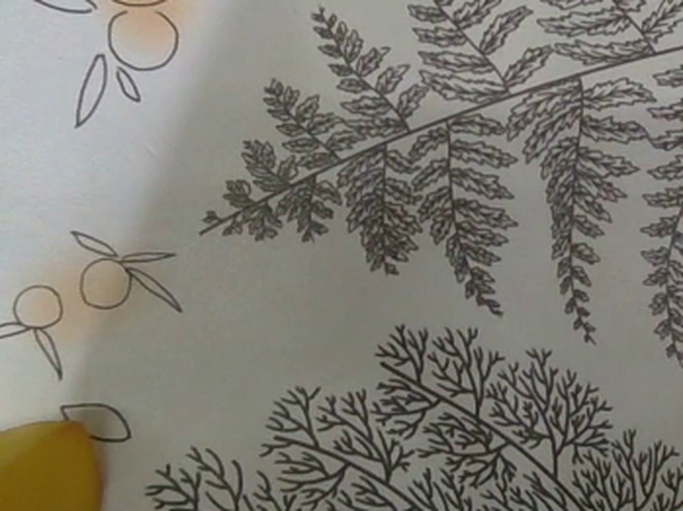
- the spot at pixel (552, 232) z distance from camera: 101 mm.
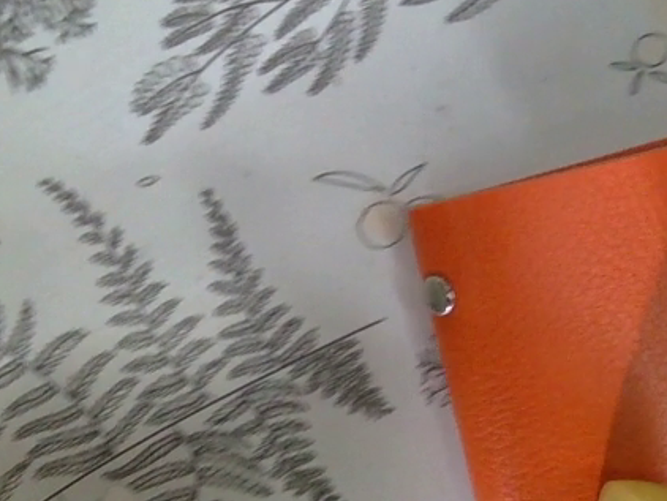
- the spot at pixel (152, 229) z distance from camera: 105 mm.
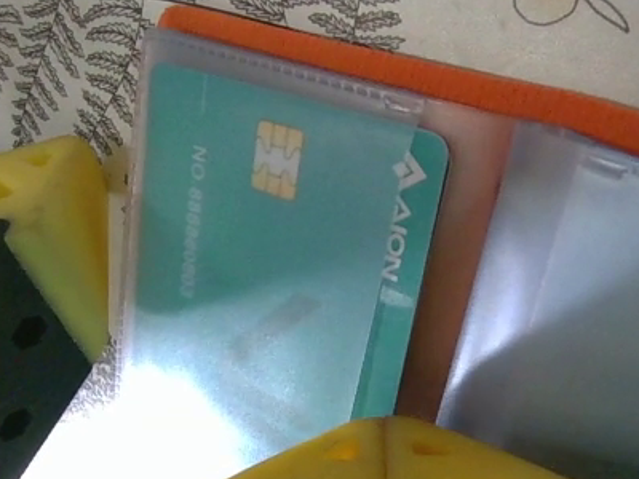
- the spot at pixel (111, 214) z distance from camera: 136 mm.
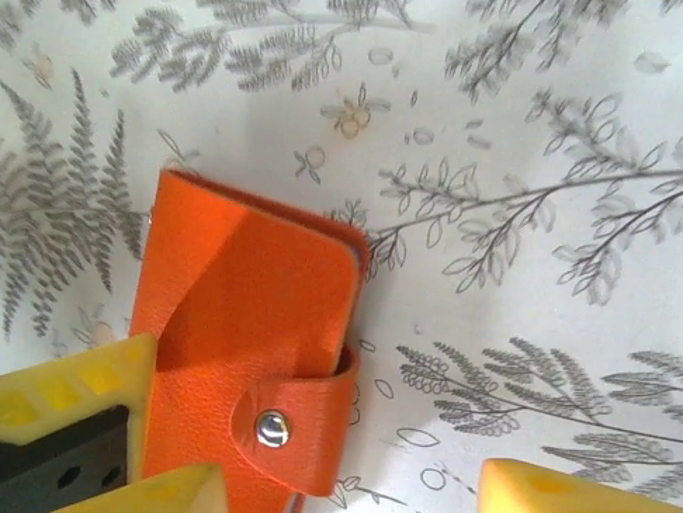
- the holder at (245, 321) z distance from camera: 145 mm.
